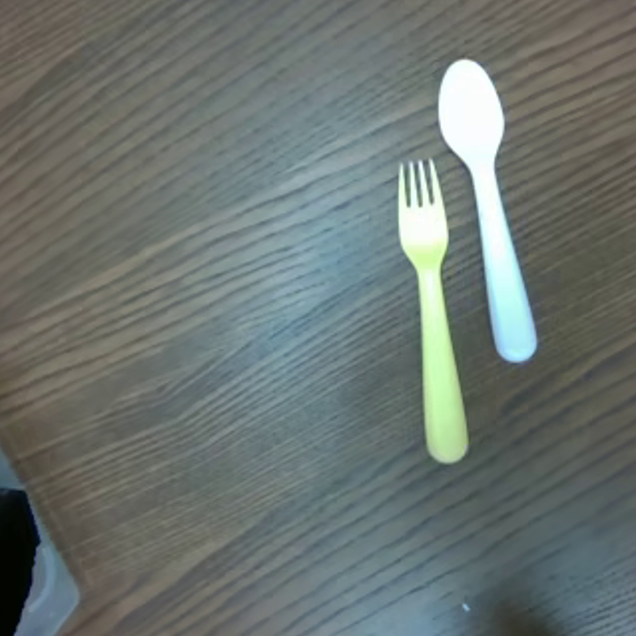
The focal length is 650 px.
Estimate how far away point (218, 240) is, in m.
0.36
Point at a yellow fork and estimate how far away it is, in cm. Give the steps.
Pixel: (423, 222)
Opposite edges: (414, 162), (453, 461)
Apparent size = sqrt((453 - 414)^2 + (461 - 162)^2) = 302 px
True size: about 16.4 cm
Distance = focal length * true size / apparent size = 650 * 16.4 / 302 = 35.3 cm
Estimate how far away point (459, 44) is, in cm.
35.0
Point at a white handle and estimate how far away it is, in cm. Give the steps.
Pixel: (507, 294)
Opposite edges: (486, 166), (519, 361)
Apparent size = sqrt((519 - 486)^2 + (361 - 166)^2) = 198 px
True size: about 10.4 cm
Distance = focal length * true size / apparent size = 650 * 10.4 / 198 = 34.1 cm
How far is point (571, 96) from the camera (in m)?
0.34
